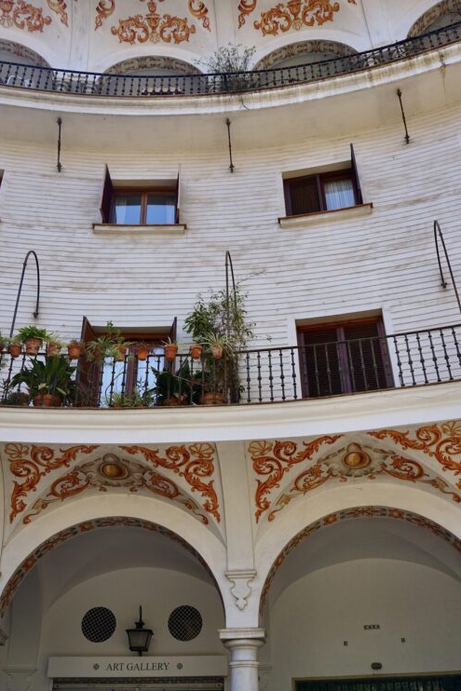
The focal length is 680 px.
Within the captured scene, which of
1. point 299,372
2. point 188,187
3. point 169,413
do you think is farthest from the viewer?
point 188,187

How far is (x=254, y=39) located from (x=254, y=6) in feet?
2.22

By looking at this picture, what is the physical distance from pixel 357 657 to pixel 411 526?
2166 mm

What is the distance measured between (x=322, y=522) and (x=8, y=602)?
13.8 ft

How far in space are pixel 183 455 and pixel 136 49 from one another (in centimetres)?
908

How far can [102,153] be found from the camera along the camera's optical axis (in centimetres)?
1205

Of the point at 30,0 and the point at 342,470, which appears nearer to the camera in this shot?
the point at 342,470

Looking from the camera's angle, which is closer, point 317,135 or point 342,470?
point 342,470

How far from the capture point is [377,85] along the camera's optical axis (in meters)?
11.0

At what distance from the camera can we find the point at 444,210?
408 inches

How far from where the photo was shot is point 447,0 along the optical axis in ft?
42.1

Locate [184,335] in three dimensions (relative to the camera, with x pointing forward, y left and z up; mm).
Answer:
(9955, 665, 138)

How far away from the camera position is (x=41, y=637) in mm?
10556

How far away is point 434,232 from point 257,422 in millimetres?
4270

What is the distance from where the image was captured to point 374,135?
38.0ft

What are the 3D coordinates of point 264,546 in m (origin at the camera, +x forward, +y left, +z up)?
(8.54, -0.42, -2.54)

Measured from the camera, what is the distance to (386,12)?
13.1 meters

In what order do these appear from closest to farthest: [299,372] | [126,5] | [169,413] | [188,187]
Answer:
[169,413], [299,372], [188,187], [126,5]

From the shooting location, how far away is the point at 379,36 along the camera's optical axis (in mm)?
12886

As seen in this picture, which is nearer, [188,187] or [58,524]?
[58,524]

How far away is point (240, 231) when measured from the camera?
11064mm

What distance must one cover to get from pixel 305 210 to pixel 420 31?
14.6 ft

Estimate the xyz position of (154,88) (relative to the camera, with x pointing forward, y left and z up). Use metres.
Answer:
(12.32, 1.36, 4.56)
